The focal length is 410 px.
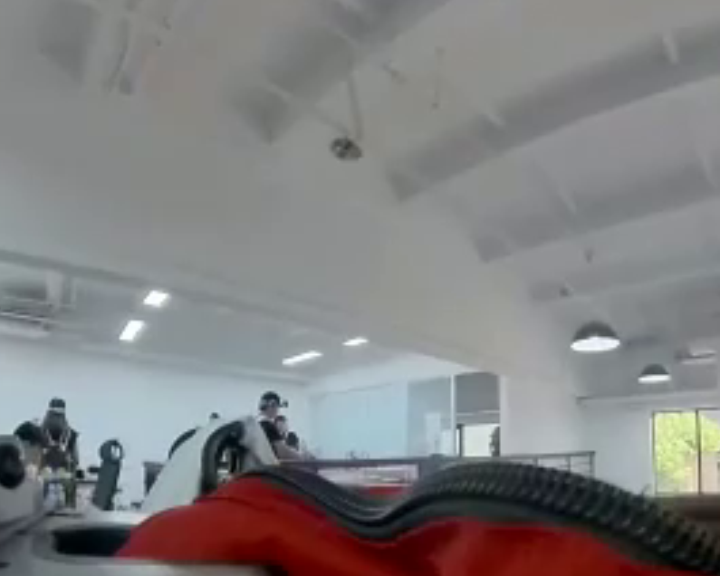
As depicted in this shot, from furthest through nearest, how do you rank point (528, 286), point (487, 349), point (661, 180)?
point (528, 286)
point (487, 349)
point (661, 180)

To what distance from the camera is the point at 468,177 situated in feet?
13.58

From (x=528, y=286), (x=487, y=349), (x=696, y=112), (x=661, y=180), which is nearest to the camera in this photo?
(x=696, y=112)

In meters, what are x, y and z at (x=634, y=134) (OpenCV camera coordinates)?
(2.262, -1.494, 3.114)

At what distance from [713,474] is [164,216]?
7983mm

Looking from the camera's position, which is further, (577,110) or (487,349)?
(487,349)

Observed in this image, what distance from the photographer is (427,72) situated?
3071mm

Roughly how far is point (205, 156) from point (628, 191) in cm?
394.1

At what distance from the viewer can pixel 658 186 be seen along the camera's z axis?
11.779ft

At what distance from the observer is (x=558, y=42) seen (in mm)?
2613

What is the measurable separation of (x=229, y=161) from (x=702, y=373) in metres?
6.86

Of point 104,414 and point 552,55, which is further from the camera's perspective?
point 104,414

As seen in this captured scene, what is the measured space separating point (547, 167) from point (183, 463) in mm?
3955

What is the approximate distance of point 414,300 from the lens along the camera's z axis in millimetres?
4431

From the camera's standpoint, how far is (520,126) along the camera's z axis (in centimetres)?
337.1

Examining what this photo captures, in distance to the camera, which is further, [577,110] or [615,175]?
[615,175]

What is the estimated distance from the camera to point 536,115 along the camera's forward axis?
325.4 cm

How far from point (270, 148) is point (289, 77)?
687 millimetres

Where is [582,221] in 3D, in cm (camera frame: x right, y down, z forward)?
(240.7, -85.5, 421.6)

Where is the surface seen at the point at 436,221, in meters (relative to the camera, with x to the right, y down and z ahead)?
(0.848, -0.784, 4.801)

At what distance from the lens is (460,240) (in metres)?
5.03

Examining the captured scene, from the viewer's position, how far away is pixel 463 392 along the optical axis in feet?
19.02

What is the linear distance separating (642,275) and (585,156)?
2.12m
